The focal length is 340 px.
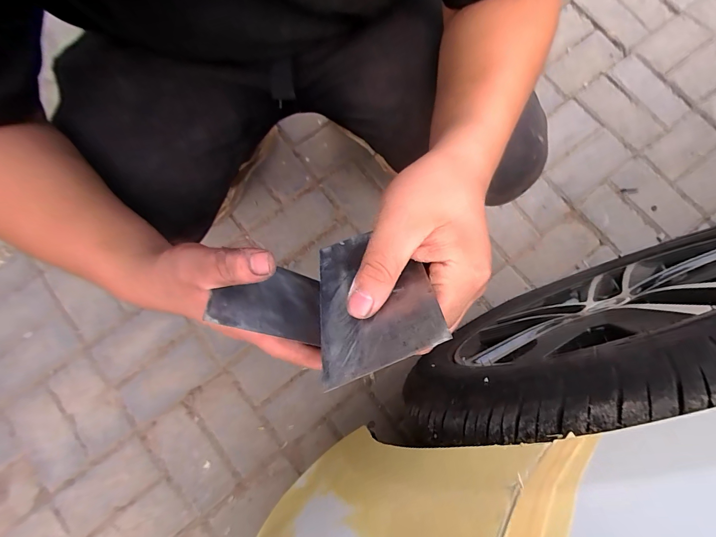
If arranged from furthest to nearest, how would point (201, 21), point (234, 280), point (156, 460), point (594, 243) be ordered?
1. point (594, 243)
2. point (156, 460)
3. point (201, 21)
4. point (234, 280)

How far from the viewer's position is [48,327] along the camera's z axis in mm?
722

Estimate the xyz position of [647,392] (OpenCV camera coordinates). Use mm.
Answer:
(173, 74, 205)

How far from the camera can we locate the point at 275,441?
0.690 meters

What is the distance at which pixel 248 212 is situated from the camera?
2.514 feet

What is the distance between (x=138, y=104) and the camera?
36.8 cm

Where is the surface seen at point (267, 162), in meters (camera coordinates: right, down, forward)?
(-0.208, -0.244, 0.790)

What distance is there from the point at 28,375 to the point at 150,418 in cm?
27.1

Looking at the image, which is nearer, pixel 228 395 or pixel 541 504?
pixel 541 504

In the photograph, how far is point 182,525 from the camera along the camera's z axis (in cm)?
68.6

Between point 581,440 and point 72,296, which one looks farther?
point 72,296

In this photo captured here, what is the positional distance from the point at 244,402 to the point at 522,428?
1.963 ft

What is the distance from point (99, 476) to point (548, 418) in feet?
2.790

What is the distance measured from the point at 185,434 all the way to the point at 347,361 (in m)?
0.671

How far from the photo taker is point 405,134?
427mm

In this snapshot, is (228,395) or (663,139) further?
(663,139)

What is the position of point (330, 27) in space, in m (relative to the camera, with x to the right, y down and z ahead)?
(-0.030, -0.258, 0.367)

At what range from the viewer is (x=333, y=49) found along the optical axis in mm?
433

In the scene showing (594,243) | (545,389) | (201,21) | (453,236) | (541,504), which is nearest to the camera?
(541,504)

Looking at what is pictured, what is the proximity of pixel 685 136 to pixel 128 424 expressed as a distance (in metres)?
1.393

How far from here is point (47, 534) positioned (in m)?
0.678

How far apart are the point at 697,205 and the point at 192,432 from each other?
3.918ft

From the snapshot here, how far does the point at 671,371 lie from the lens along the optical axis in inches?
8.04
